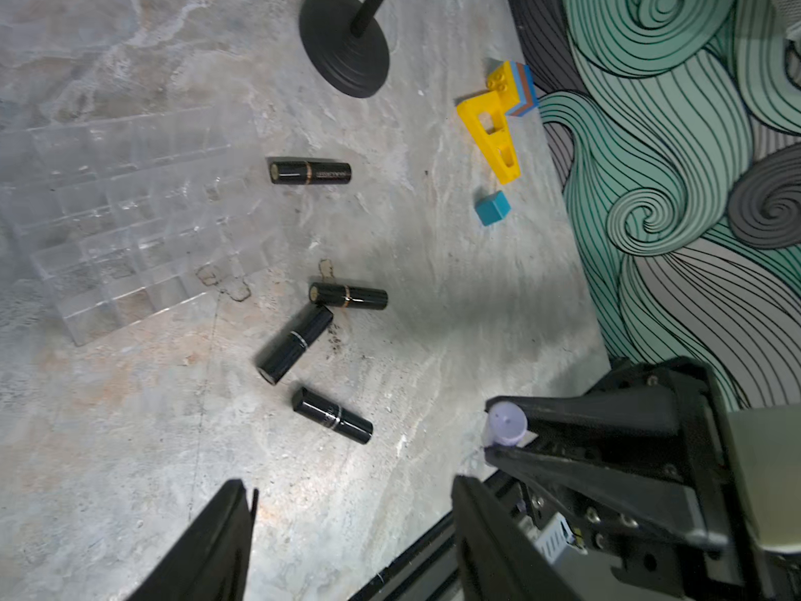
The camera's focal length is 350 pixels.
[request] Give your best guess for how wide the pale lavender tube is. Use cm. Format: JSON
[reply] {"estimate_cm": 2.1}
